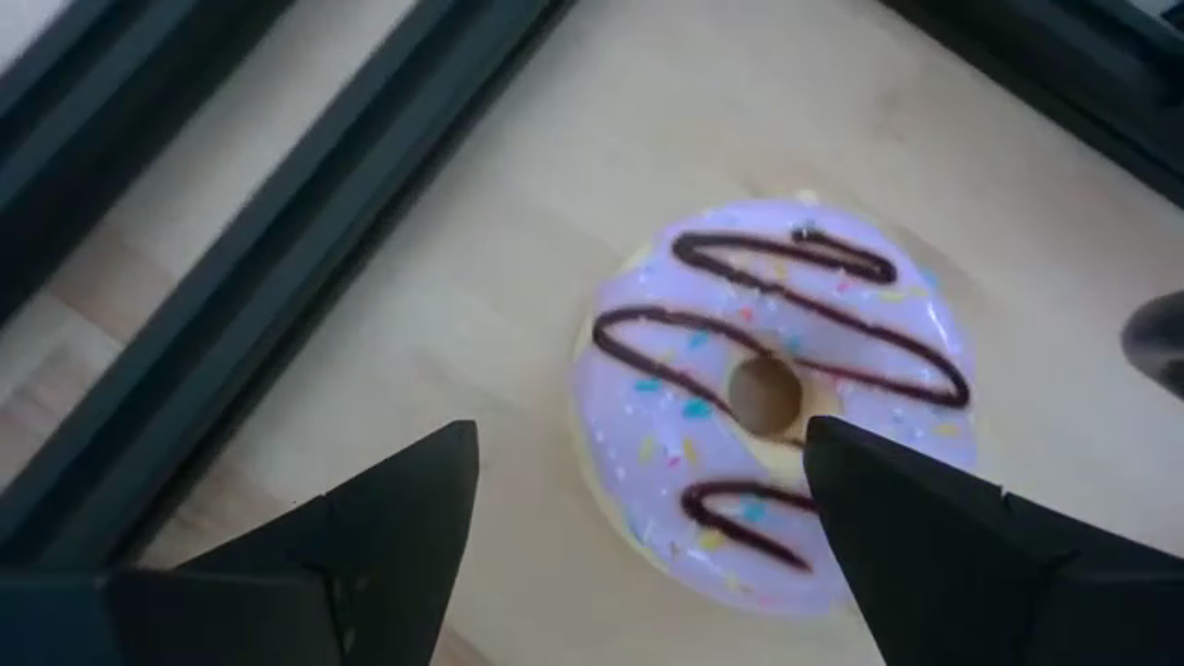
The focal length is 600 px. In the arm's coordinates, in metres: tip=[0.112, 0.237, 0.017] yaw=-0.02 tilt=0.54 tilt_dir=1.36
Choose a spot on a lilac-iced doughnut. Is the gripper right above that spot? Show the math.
Lilac-iced doughnut: pixel (787, 396)
Going straight down, the gripper lands at: (651, 443)
Error right in the picture ~ 0.029 m
Error up in the picture ~ 0.009 m
Picture right, in the arm's axes = (cos(yaw), sin(yaw)) = (cos(-0.02), sin(-0.02)) = (1.000, -0.020)
Picture up, in the arm's axes = (-sin(yaw), cos(yaw)) = (0.020, 1.000)
Move = error right * picture right + error up * picture up = 0.029 * (1.000, -0.020) + 0.009 * (0.020, 1.000) = (0.029, 0.008) m
Goal = tip + move = (0.112, 0.237) + (0.029, 0.008) = (0.141, 0.245) m
Length of the move = sqrt(0.029**2 + 0.008**2) = 0.030 m
Lined up (within 0.02 m)? 0.030 >= 0.02, so no
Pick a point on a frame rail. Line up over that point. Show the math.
Frame rail: pixel (280, 261)
Going straight down, the gripper lands at: (651, 443)
Error right in the picture ~ -0.074 m
Error up in the picture ~ 0.037 m
Picture right, in the arm's axes = (cos(yaw), sin(yaw)) = (cos(-0.02), sin(-0.02)) = (1.000, -0.020)
Picture up, in the arm's axes = (-sin(yaw), cos(yaw)) = (0.020, 1.000)
Move = error right * picture right + error up * picture up = -0.074 * (1.000, -0.020) + 0.037 * (0.020, 1.000) = (-0.073, 0.038) m
Goal = tip + move = (0.112, 0.237) + (-0.073, 0.038) = (0.039, 0.275) m
Length of the move = sqrt((-0.073)**2 + 0.038**2) = 0.082 m
Lined up already (within 0.02 m)? 0.082 >= 0.02, so no
